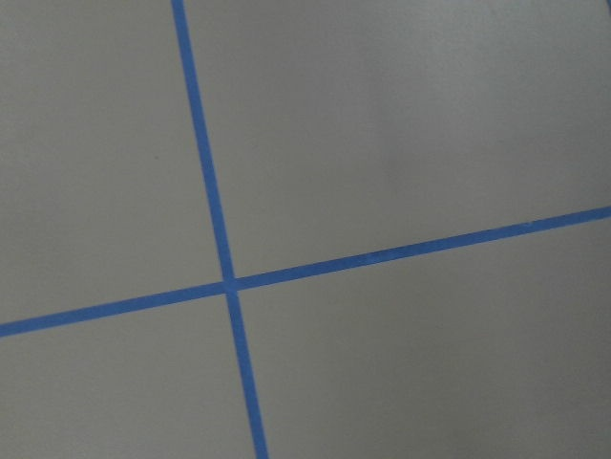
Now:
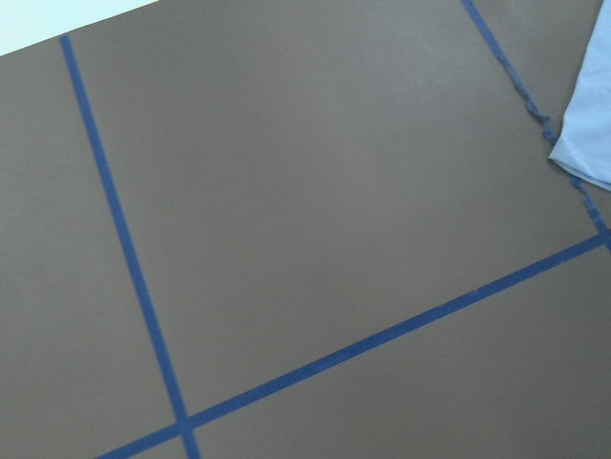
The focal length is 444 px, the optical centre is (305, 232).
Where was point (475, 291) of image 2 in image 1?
[533, 221]
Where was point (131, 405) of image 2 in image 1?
[181, 256]
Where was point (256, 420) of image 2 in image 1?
[300, 295]
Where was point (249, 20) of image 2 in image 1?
out of view
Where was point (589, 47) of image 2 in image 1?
out of view
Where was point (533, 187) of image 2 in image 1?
out of view
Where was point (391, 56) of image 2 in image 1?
out of view
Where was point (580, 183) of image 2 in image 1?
out of view
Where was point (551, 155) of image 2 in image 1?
out of view
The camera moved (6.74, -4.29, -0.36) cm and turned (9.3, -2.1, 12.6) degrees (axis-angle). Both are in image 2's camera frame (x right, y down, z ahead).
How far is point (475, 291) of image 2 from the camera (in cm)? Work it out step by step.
In image 1: (533, 221)
Lens distortion: small
With the camera's turn undone = (533, 221) rotated by (-9.3, 2.1, -12.6) degrees = (554, 241)
Shift in x = 554 - 475 = 79 px
Pixels from centre = 554 - 305 = 249 px
Depth = (focal length × move right - pixels from centre × move ahead) / shift = (444 × 6.74 - 249 × (-0.36)) / 79 = (2992.56 - (-89.64)) / 79 = 3082.2 / 79 = 39.0 cm
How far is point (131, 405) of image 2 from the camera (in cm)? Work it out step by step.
In image 1: (181, 256)
Lens distortion: small
With the camera's turn undone = (181, 256) rotated by (-9.3, 2.1, -12.6) degrees = (212, 354)
Shift in x = 212 - 131 = 81 px
Pixels from centre = 212 - 305 = -93 px
Depth = (focal length × move right - pixels from centre × move ahead) / shift = (444 × 6.74 - (-93) × (-0.36)) / 81 = (2992.56 - 33.48) / 81 = 2959.08 / 81 = 36.5 cm
